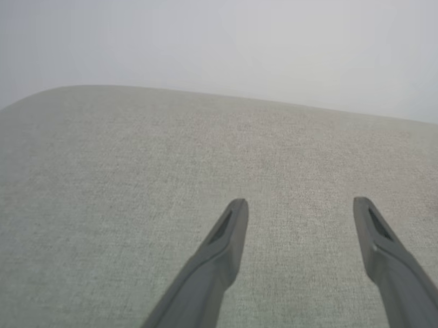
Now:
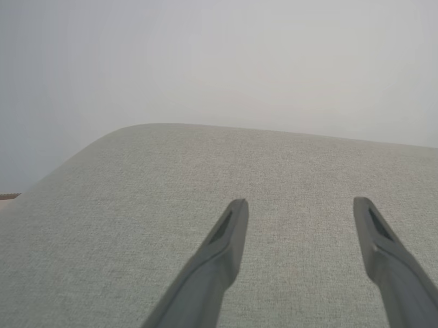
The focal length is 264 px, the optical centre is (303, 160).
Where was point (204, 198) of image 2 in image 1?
[129, 181]
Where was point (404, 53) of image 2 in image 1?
[386, 11]
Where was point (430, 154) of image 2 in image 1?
[412, 127]
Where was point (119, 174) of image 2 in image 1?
[20, 149]
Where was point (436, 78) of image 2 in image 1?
[419, 42]
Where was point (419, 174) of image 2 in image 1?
[400, 150]
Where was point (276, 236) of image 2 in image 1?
hidden
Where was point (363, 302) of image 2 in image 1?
[328, 319]
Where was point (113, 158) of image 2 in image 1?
[18, 127]
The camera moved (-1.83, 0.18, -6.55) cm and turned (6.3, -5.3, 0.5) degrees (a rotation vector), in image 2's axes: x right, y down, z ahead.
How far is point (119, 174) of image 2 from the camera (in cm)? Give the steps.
In image 1: (20, 149)
Lens distortion: too large to triangulate
Depth by eye ~ 34.3 cm
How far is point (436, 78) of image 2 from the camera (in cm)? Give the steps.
In image 1: (419, 42)
Lens distortion: small
With the camera's turn undone = (419, 42) rotated by (-6.3, 5.3, -0.5) degrees = (443, 70)
Parallax in y = 70 - 78 = -8 px, too small to triangulate
Depth by eye ~ 67.1 cm
